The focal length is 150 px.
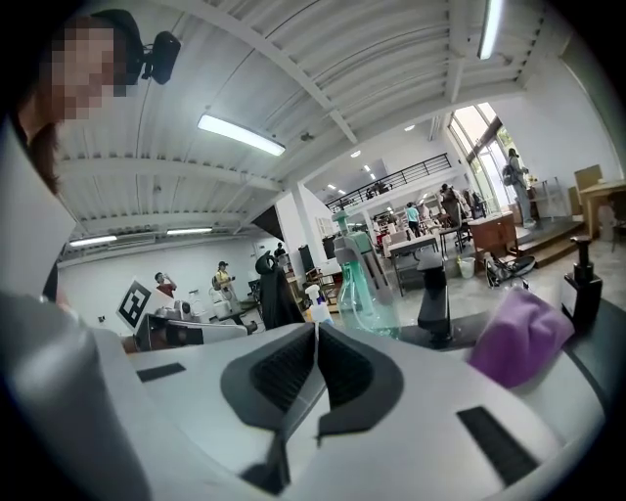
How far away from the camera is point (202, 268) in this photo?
3.958 metres

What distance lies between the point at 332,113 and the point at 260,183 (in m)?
1.838

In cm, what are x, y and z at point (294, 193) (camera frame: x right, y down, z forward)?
(-45.6, -123.0, 303.8)

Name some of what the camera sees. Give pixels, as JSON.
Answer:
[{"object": "spray bottle", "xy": [361, 278]}]

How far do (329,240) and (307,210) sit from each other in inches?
29.95

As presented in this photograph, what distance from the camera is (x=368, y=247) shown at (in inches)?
8.25

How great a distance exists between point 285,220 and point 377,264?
372.0 centimetres

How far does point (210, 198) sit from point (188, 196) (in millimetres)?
501

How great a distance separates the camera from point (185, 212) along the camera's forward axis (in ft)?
9.033

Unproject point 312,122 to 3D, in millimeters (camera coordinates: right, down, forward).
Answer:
(-53, -1873, 1766)

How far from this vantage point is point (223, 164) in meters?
2.007

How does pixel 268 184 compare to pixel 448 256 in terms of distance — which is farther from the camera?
pixel 268 184

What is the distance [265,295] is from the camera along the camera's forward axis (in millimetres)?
1151

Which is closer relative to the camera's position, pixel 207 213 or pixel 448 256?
pixel 448 256

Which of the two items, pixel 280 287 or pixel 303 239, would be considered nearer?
pixel 280 287

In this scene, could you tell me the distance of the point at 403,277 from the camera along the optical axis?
7.232 ft

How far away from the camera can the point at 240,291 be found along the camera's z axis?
4542mm

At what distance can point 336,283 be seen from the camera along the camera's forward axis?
278.3 centimetres
